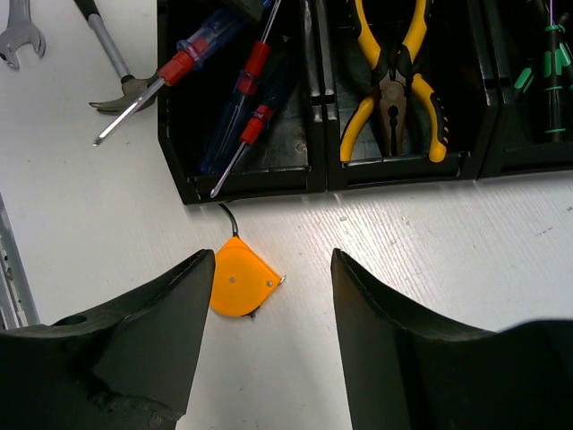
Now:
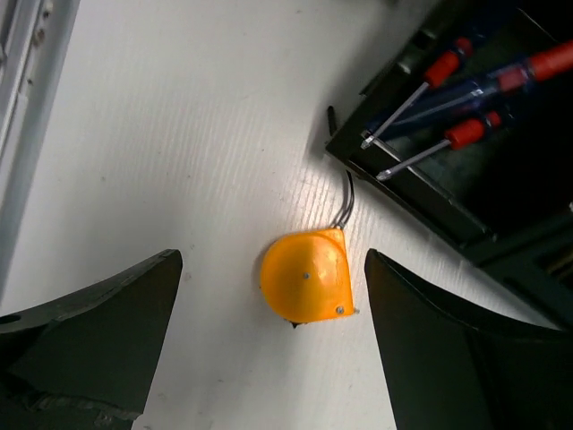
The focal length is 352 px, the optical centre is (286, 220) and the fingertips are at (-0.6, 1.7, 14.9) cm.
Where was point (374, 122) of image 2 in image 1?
[188, 169]
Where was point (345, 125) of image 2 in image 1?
[176, 184]
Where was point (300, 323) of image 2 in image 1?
[253, 311]
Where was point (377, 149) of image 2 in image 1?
[204, 180]
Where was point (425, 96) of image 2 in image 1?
[213, 131]
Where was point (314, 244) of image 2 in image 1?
[225, 256]
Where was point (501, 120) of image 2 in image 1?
[267, 105]
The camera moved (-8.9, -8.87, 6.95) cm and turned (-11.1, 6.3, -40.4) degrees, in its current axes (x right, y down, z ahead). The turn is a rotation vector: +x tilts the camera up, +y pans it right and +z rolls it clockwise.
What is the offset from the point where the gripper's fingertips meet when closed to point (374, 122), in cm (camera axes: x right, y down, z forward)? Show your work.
Same point in image 1: (188, 169)
Lens distortion: small
Corrected for the turn = (188, 169) rotated by (11.1, -6.3, 40.4) degrees = (228, 28)
Shift in x = 228 - 374 = -146 px
Pixels from centre = 228 - 286 = -58 px
Depth = (focal length * move right - pixels from centre * move ahead) / shift = (352 * (-8.9) - (-58) * 6.95) / (-146) = (-3132.8 - (-403.1)) / (-146) = -2729.7 / (-146) = 18.7 cm
Right of the camera = (x - centre x) * depth / focal length = (374 - 286) * 18.7 / 352 = 4.7 cm
Down from the camera = (y - centre y) * depth / focal length = (122 - 220) * 18.7 / 352 = -5.2 cm
Offset = (right, down, depth) - fingertips = (4.7, -5.2, 18.7) - (-0.6, 1.7, 14.9) = (5.3, -6.9, 3.8) cm
Between the fingers? no
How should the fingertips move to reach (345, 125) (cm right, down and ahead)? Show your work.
Same point in image 1: (176, 184)
Lens distortion: small
Corrected for the turn = (176, 184) rotated by (11.1, -6.3, 40.4) degrees = (207, 32)
Shift in x = 207 - 345 = -138 px
Pixels from centre = 207 - 286 = -79 px
Depth = (focal length * move right - pixels from centre * move ahead) / shift = (352 * (-8.9) - (-79) * 6.95) / (-138) = (-3132.8 - (-549.05)) / (-138) = -2583.75 / (-138) = 18.7 cm
Right of the camera = (x - centre x) * depth / focal length = (345 - 286) * 18.7 / 352 = 3.1 cm
Down from the camera = (y - centre y) * depth / focal length = (125 - 220) * 18.7 / 352 = -5.0 cm
Offset = (right, down, depth) - fingertips = (3.1, -5.0, 18.7) - (-0.6, 1.7, 14.9) = (3.7, -6.7, 3.8) cm
Between the fingers? no
